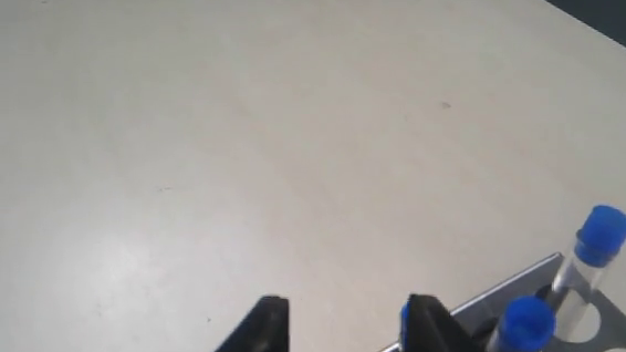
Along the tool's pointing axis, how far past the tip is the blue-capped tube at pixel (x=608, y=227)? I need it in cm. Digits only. 3.9
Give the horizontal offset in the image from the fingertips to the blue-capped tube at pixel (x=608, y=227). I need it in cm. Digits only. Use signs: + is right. 7.3
